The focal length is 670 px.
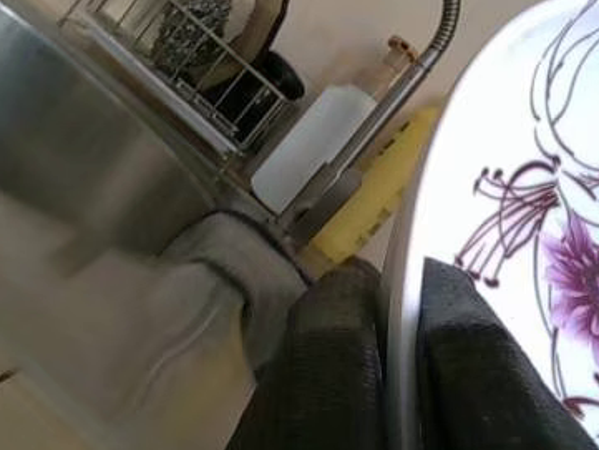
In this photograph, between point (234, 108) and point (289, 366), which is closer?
point (289, 366)

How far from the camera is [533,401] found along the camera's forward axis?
0.204 ft

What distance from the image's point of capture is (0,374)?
13.7 cm

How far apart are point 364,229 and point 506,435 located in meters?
0.540

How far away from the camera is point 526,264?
0.439ft

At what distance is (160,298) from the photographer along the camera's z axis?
24.3 centimetres

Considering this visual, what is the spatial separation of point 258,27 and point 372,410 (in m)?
0.527

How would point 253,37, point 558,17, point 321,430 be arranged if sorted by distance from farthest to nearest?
1. point 253,37
2. point 558,17
3. point 321,430

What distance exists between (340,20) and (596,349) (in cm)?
53.8

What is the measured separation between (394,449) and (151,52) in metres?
0.577

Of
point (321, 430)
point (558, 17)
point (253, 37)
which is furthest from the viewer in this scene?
point (253, 37)

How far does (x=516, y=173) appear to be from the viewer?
5.34 inches

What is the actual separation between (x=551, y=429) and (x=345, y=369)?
20mm

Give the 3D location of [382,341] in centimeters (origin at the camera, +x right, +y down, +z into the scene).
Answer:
(1.0, 1.3, 7.8)

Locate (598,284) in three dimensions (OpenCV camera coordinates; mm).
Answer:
(64, 13, 142)

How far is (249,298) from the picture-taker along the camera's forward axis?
366 mm

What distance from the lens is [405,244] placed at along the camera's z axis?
0.271 ft

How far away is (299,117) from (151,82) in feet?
0.424

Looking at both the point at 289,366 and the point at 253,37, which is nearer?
the point at 289,366

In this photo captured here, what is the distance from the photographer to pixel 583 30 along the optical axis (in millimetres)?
135

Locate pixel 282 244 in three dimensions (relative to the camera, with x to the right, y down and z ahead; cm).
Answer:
(-1.1, 1.4, 48.8)

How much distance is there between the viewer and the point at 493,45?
0.118 meters

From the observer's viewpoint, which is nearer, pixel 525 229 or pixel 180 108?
pixel 525 229
